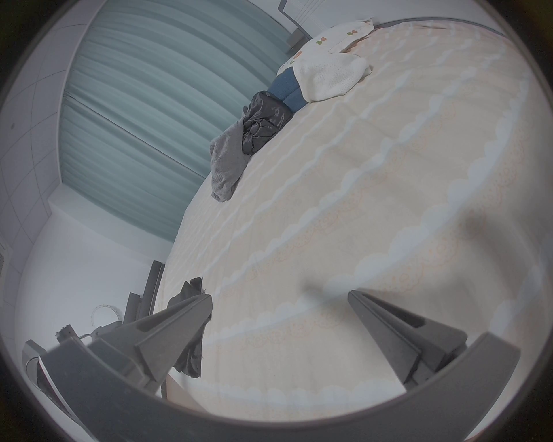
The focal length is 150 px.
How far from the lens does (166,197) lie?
5.766 ft

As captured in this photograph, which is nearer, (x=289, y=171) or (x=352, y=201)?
(x=352, y=201)

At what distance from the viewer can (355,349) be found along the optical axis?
0.070 meters

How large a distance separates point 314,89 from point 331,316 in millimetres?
371

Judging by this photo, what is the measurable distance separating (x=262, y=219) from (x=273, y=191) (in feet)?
0.158

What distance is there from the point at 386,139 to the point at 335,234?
0.358 feet

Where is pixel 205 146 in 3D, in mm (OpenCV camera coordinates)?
(-753, -799, 1394)

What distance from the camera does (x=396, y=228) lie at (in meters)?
0.087

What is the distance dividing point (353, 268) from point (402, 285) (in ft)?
0.119

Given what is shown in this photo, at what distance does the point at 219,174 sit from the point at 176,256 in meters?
0.633

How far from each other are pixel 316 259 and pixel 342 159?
112mm

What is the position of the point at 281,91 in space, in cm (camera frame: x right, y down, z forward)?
(1.3, -32.2, 29.9)

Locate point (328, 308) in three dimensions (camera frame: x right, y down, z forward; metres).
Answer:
(0.040, 0.065, 0.099)

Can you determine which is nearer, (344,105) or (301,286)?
(301,286)

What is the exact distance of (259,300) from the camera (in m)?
0.154

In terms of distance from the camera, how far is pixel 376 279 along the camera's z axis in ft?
0.276

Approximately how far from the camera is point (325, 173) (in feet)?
0.533

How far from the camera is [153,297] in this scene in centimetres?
173.8

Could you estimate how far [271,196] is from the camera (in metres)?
0.231

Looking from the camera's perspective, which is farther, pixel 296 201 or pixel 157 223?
pixel 157 223

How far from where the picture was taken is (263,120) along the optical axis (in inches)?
13.45

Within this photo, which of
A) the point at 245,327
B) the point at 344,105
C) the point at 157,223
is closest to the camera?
the point at 245,327

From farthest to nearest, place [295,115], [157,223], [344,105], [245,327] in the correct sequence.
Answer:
[157,223]
[295,115]
[344,105]
[245,327]
